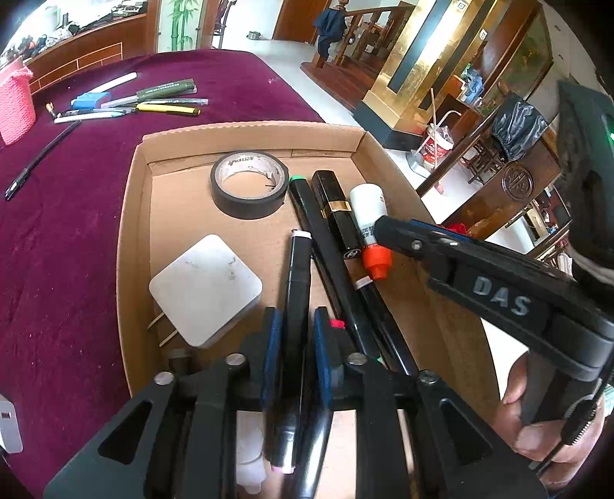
which is nearer, point (469, 162) or the pink-tipped marker at (297, 276)
Answer:
the pink-tipped marker at (297, 276)
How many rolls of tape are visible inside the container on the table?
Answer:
There is one roll of tape.
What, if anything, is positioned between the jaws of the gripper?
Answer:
A black marker
What's the z-distance of point (414, 229) from the camera? Give it in inches.
Answer:
4.5 inches
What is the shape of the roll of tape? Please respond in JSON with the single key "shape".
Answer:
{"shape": "ring"}
Could you figure out which of the cardboard box at (130, 238) and point (444, 327) is farther away?
Answer:
point (444, 327)
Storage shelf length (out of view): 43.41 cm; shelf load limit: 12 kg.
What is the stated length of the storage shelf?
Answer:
43.41 cm
